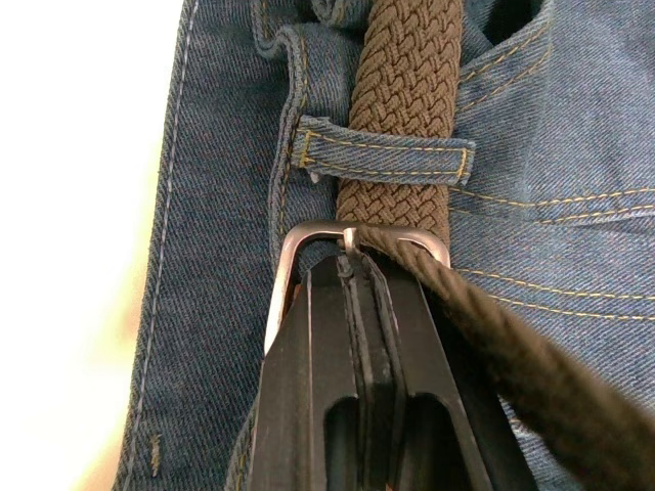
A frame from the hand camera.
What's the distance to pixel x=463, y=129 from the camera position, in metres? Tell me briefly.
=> The z-distance from the camera to pixel x=463, y=129 is 0.116 metres.
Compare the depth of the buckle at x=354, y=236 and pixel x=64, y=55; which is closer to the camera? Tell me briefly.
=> Depth-wise, of the buckle at x=354, y=236 and pixel x=64, y=55, the nearer is the buckle at x=354, y=236.
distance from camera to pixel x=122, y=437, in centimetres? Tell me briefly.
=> The distance between the lens and pixel x=122, y=437 is 10.6 centimetres.
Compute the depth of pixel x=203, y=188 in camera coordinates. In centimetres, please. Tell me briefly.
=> From the viewpoint of this photo, pixel x=203, y=188 is 11.6 centimetres away.
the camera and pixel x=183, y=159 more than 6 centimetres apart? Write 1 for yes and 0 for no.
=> 1
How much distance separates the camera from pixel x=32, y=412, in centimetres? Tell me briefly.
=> The camera sees pixel x=32, y=412 at a depth of 10.8 centimetres.
